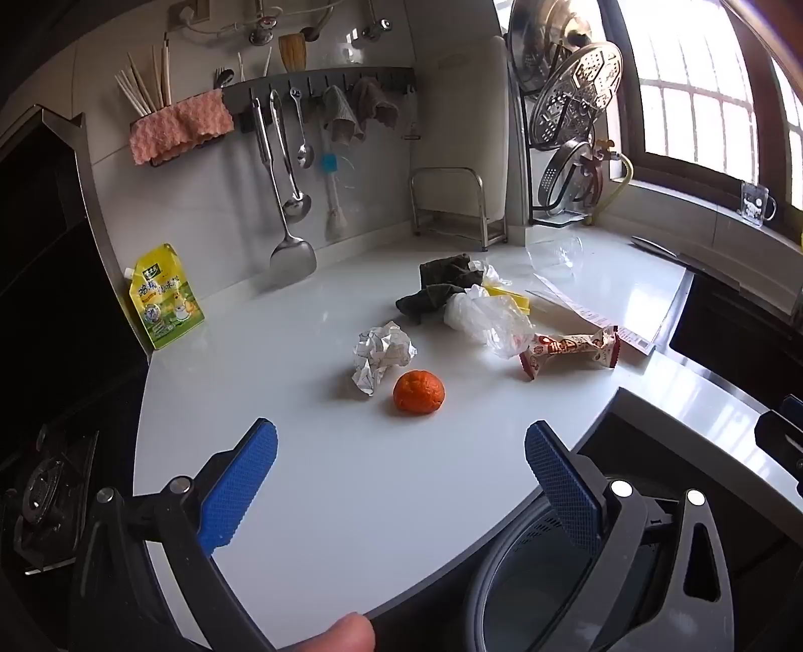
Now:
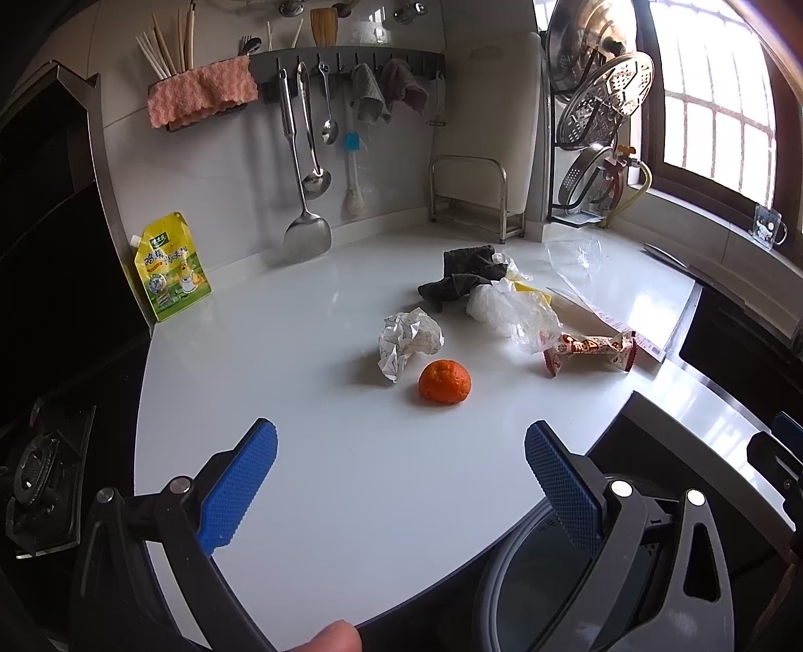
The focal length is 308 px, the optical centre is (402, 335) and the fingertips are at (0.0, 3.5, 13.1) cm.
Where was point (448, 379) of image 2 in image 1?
[419, 389]
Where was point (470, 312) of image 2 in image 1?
[447, 322]
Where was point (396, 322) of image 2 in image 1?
[369, 336]
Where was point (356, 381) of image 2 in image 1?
[336, 396]
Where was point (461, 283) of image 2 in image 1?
[436, 293]
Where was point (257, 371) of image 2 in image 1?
[245, 391]
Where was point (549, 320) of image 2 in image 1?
[520, 322]
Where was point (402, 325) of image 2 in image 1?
[375, 339]
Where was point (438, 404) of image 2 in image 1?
[413, 414]
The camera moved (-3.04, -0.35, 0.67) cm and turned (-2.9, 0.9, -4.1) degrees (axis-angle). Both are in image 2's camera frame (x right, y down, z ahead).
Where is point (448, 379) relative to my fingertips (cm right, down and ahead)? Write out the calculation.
Same point in image 1: (419, 389)
Lens distortion: small
Corrected for the turn = (419, 389) rotated by (2.9, -0.9, 4.1) degrees = (411, 374)
Parallax in x = 411 − 448 = -37 px
Pixels from centre = 411 − 402 = 9 px
Depth = (focal length × move right − pixels from centre × move ahead) / parallax = (308 × (-3.04) − 9 × 0.67) / (-37) = (-936.32 − 6.03) / (-37) = -942.35 / (-37) = 25.5 cm
Right of the camera ≈ 3.9 cm
Down from the camera ≈ 3.8 cm
Offset = (right, down, depth) − fingertips = (3.9, 3.8, 25.5) − (0.0, 3.5, 13.1) = (3.9, 0.3, 12.4) cm
Between the fingers? no
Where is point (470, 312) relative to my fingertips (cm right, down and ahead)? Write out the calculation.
Same point in image 1: (447, 322)
Lens distortion: small
Corrected for the turn = (447, 322) rotated by (2.9, -0.9, 4.1) degrees = (444, 309)
Parallax in x = 444 − 470 = -26 px
Pixels from centre = 444 − 402 = 42 px
Depth = (focal length × move right − pixels from centre × move ahead) / parallax = (308 × (-3.04) − 42 × 0.67) / (-26) = (-936.32 − 28.14) / (-26) = -964.46 / (-26) = 37.1 cm
Right of the camera = (x − centre x) × depth / focal length = (470 − 402) × 37.1 / 308 = 8.2 cm
Down from the camera = (y − centre y) × depth / focal length = (312 − 335) × 37.1 / 308 = -2.8 cm
Offset = (right, down, depth) − fingertips = (8.2, -2.8, 37.1) − (0.0, 3.5, 13.1) = (8.2, -6.3, 24.0) cm
Between the fingers? no
